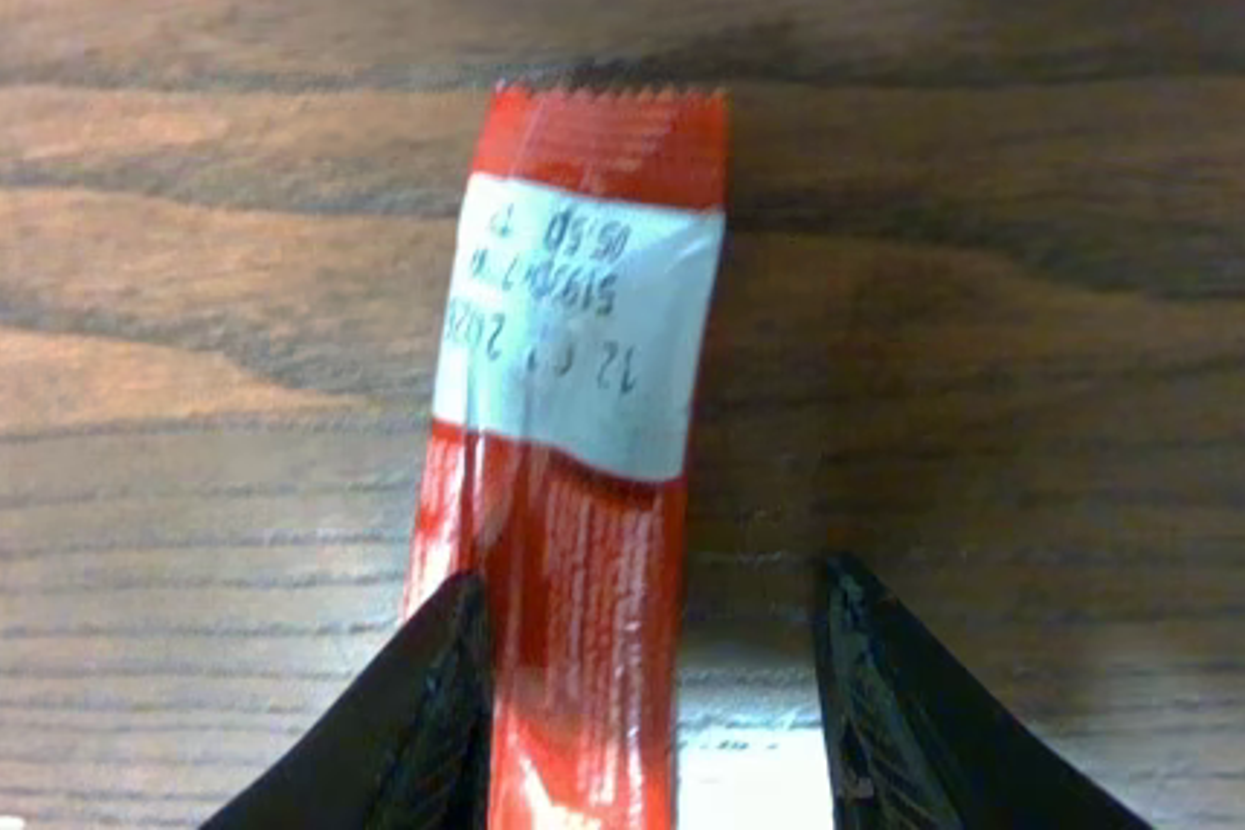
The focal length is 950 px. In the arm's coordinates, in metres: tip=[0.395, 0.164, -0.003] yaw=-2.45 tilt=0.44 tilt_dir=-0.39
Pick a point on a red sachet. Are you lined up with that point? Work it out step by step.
Red sachet: at (593, 210)
Where the gripper would land: (630, 649)
Gap right in the picture ≈ -0.002 m
Gap up in the picture ≈ 0.043 m
Picture right, in the arm's axes = (cos(yaw), sin(yaw)) = (cos(-2.45), sin(-2.45)) = (-0.770, -0.638)
Picture up, in the arm's axes = (-sin(yaw), cos(yaw)) = (0.638, -0.770)
Move = gap right · picture right + gap up · picture up = -0.002 · (-0.770, -0.638) + 0.043 · (0.638, -0.770) = (0.029, -0.032) m
Target = tip + move = (0.395, 0.164) + (0.029, -0.032) = (0.424, 0.132) m
Distance to move = √(0.029² + (-0.032)²) = 0.043 m
Lined up (within 0.02 m)? 0.043 ≥ 0.02, so no
